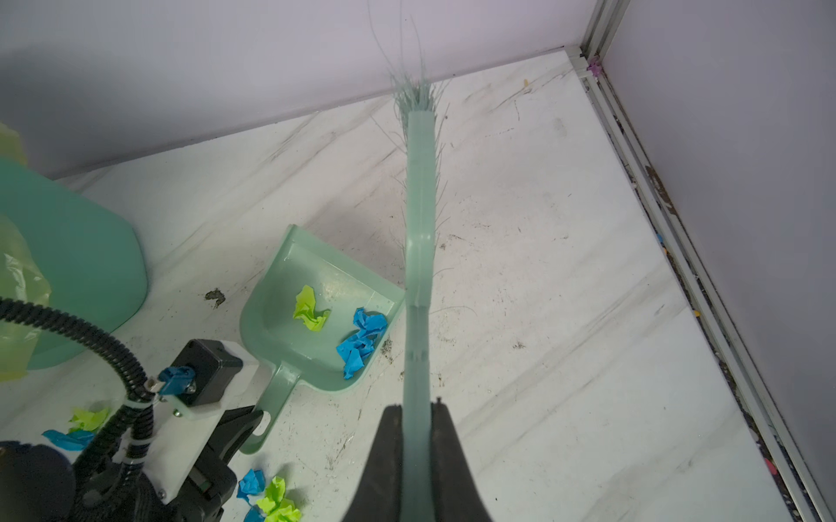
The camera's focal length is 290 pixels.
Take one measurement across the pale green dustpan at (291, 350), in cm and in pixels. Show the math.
Real span ≈ 13.0 cm
Endpoints: (240, 322), (351, 384)
Span in pixels = √((351 - 240)² + (384 - 322)²) = 127 px
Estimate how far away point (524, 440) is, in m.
0.31
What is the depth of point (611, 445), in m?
0.30
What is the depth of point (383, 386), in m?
0.34
